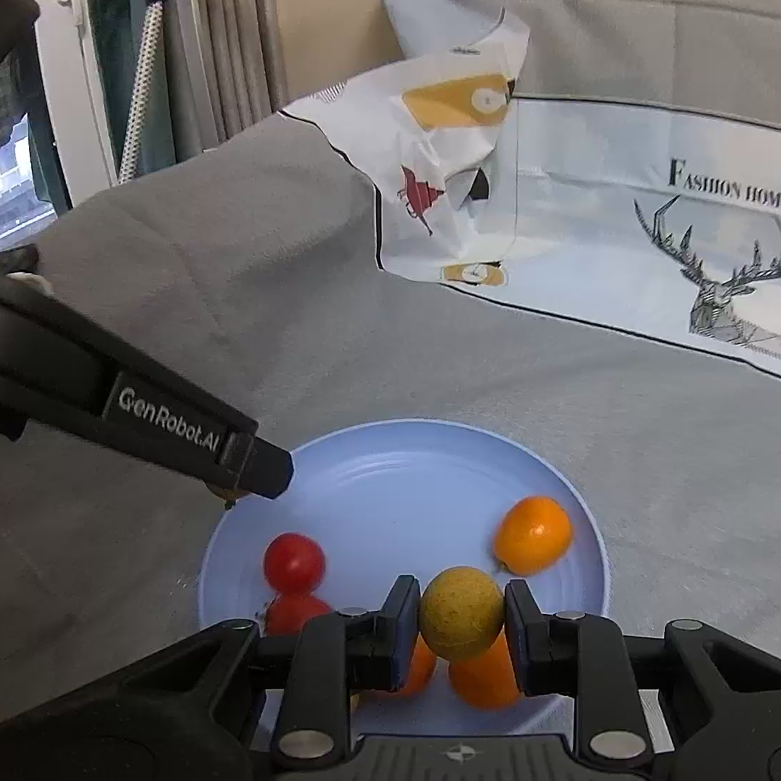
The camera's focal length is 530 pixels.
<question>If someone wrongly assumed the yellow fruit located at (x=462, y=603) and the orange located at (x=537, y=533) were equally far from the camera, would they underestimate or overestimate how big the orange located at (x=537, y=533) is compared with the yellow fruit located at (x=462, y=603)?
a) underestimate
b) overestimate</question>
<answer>a</answer>
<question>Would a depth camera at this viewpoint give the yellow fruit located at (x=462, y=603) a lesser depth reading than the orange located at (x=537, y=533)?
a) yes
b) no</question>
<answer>a</answer>
